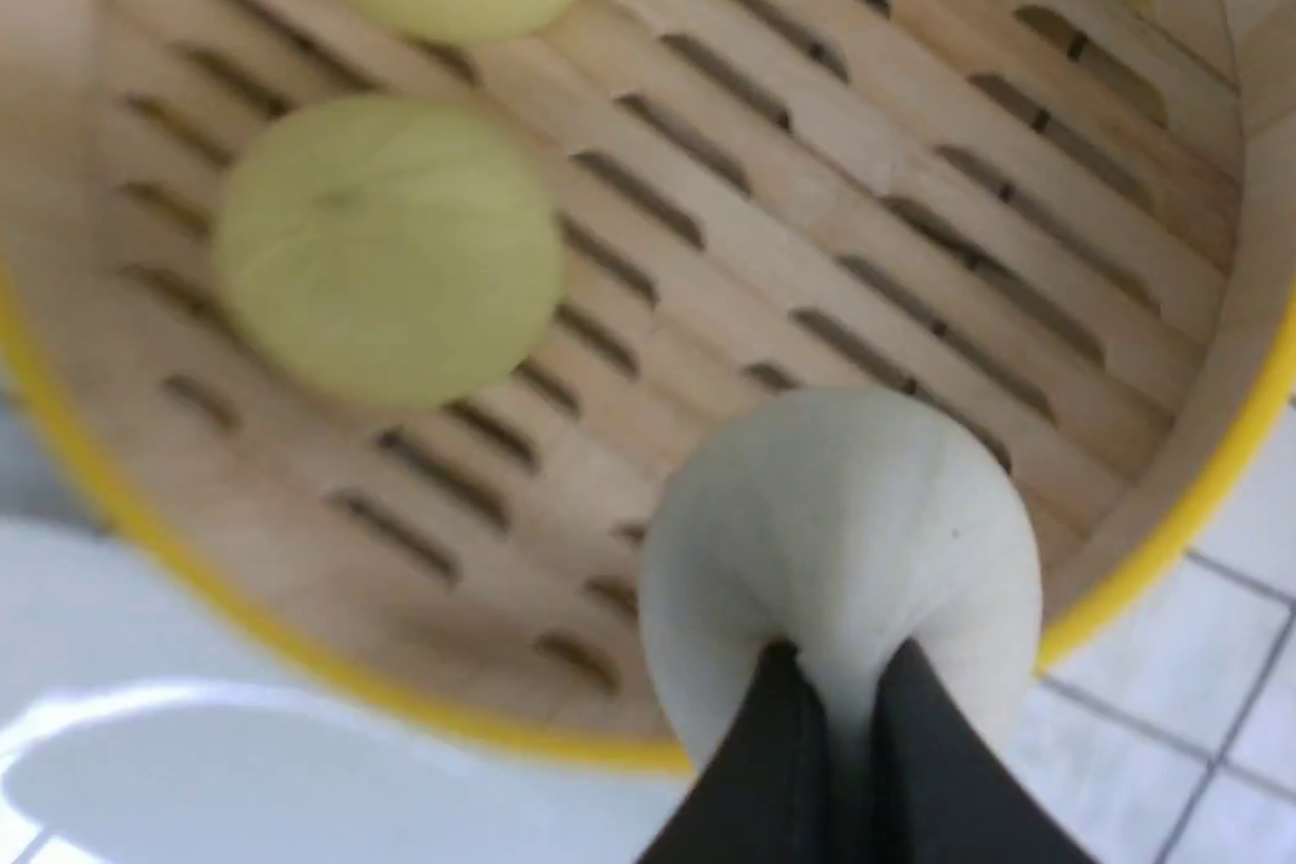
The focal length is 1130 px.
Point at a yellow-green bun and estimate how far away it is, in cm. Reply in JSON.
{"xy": [386, 243], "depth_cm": 20.2}
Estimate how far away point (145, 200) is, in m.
0.213
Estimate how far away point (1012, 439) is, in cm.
21.8
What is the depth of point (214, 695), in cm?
24.9
